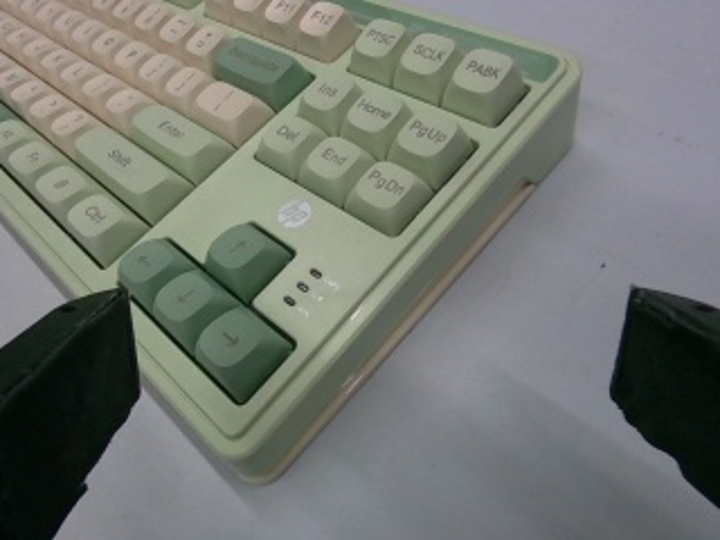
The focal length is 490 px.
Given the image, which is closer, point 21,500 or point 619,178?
point 21,500

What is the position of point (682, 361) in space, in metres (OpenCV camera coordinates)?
(0.048, 0.014, 0.076)

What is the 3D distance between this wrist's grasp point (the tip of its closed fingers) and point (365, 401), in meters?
0.034

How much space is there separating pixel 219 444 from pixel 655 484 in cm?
9.7

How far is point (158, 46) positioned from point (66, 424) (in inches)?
6.80

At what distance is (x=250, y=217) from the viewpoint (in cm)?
14.1

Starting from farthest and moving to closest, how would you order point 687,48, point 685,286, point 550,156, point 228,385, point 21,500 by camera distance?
point 687,48 → point 550,156 → point 685,286 → point 228,385 → point 21,500

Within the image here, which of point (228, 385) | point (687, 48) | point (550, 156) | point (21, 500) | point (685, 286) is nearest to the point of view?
point (21, 500)

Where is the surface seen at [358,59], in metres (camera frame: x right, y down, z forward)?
(-0.001, -0.069, 0.161)

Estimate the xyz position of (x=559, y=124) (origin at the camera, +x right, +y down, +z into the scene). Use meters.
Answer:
(0.061, -0.045, 0.155)

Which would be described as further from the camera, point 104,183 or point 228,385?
point 104,183

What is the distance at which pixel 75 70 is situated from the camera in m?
0.190

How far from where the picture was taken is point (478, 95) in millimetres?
140

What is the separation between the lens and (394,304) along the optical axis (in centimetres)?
12.7

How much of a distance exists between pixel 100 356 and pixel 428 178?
0.302ft

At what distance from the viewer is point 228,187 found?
0.486ft

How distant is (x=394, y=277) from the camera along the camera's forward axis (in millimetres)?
124

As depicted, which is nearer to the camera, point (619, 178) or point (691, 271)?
point (691, 271)

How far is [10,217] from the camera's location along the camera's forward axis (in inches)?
6.21

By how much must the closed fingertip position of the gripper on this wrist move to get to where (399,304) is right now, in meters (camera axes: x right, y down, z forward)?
(0.009, 0.003, 0.016)

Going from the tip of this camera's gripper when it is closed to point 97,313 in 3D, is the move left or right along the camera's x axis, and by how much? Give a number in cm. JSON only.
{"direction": "left", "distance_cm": 4.3}

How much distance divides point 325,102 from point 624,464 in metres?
0.124

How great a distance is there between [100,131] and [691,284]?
0.191m

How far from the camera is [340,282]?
0.124m

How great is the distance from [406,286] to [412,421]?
0.113 ft

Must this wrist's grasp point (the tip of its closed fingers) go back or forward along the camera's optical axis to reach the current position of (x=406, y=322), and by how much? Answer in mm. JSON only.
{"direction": "forward", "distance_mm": 24}

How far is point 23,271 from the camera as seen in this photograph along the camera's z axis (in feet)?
0.563
